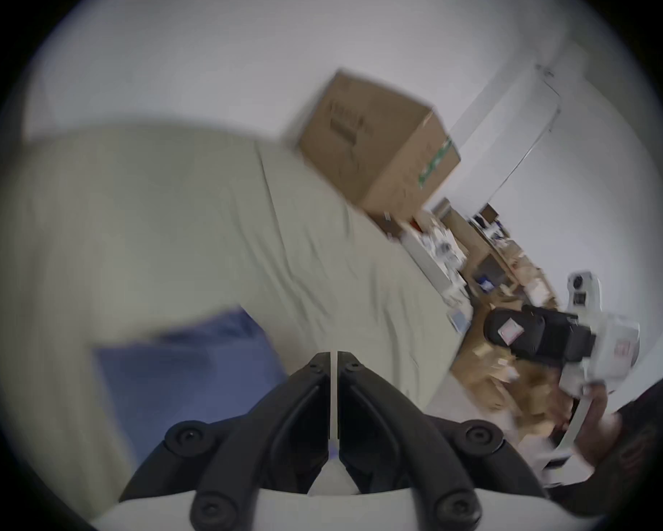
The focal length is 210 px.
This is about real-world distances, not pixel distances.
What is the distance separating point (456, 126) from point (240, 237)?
93.11 inches

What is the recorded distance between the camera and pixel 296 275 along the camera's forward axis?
37.5 cm

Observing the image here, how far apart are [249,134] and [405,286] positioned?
97.7 centimetres

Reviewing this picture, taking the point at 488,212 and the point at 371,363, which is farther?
the point at 488,212

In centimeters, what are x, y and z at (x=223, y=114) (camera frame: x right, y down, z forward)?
(-48.4, -67.7, 67.2)

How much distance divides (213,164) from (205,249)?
0.34m

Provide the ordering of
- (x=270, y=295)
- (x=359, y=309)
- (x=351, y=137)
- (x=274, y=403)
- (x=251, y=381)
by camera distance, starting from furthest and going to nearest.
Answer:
(x=351, y=137), (x=359, y=309), (x=270, y=295), (x=251, y=381), (x=274, y=403)

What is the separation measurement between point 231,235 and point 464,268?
1738 mm

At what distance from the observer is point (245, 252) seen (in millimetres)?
346

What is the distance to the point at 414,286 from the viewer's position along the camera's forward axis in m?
0.62

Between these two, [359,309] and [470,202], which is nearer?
[359,309]

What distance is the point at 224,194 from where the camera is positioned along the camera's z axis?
0.42 m

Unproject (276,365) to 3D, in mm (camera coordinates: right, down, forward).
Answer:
(-72, 129, 241)

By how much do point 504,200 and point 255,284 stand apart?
3.22 metres

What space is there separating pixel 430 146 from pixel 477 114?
1.78 metres

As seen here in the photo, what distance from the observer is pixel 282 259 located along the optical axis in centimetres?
38.5

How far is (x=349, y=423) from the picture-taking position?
0.07m

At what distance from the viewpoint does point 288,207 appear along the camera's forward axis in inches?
20.73

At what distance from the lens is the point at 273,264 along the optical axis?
1.192 feet

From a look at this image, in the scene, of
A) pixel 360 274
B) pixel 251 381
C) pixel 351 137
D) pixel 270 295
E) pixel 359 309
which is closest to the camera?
pixel 251 381

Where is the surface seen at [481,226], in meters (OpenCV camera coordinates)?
(1.831, -0.484, 2.057)

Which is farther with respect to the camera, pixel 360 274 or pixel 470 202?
pixel 470 202

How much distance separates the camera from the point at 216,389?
179mm
